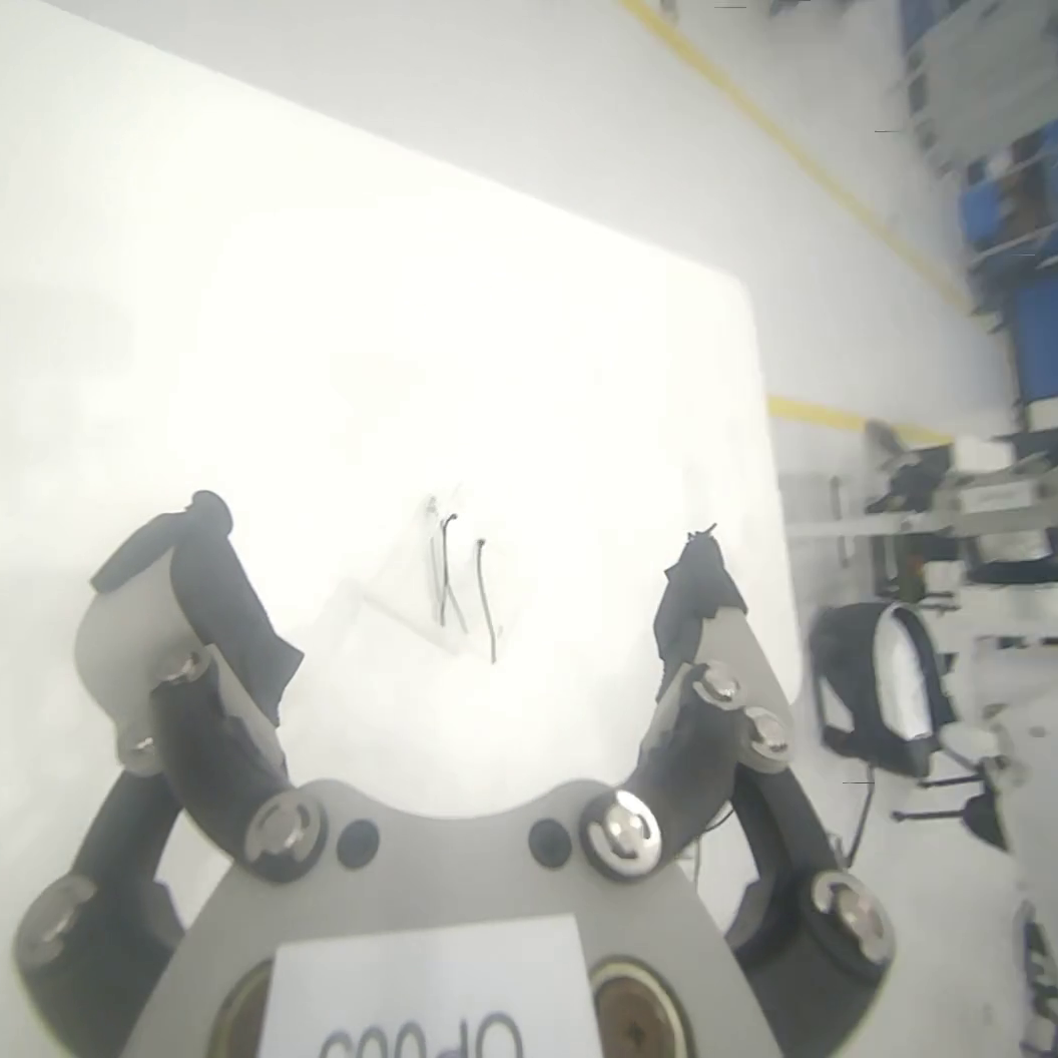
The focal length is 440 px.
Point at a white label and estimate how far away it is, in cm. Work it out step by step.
Position in the image: (430, 986)
Opposite edges: (268, 986), (589, 986)
Size in pixels = 589 - 268 = 321 px
Actual size ~ 3.4 cm
Depth = focal length * actual size / size in pixels = 440 * 3.4 / 321 = 4.7 cm
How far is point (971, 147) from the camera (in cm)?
367.3
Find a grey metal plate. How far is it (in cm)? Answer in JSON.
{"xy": [441, 863], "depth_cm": 5.7}
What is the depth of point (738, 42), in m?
2.209
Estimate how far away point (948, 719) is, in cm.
172.7
